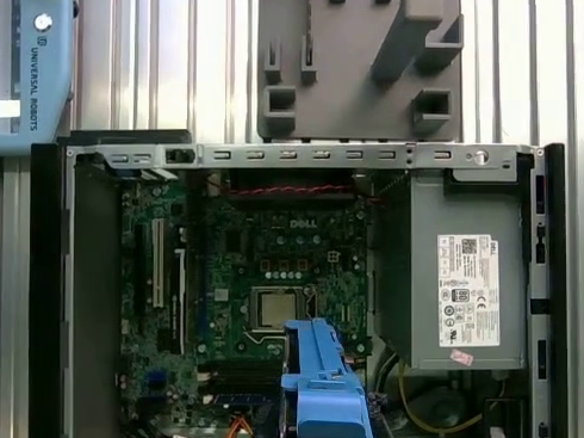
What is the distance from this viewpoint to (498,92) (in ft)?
1.629

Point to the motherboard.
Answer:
[268, 246]

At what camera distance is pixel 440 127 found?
0.467 metres

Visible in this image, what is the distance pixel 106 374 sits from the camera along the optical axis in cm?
40.7

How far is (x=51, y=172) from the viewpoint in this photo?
0.315 m

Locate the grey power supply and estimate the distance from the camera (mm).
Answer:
(435, 246), 329 mm

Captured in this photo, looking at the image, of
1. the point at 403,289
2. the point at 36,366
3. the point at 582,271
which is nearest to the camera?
the point at 36,366

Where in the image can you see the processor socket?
(279, 304)

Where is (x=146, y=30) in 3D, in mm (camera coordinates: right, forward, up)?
(-151, 496, 195)

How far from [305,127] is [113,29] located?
0.225m

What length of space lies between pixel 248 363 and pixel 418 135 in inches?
11.26

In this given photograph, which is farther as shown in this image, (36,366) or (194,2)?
(194,2)

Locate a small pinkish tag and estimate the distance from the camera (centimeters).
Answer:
(460, 357), 32.3 centimeters

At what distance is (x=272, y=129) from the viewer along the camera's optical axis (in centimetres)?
47.4

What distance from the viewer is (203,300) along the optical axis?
1.513 ft

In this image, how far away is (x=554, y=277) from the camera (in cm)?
31.6

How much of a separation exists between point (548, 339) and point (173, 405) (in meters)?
0.337

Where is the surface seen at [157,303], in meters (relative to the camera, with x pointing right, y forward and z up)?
(-0.129, 0.451, -0.082)

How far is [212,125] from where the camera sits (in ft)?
1.600

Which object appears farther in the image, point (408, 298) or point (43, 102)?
point (43, 102)

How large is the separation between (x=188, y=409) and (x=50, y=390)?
175 millimetres
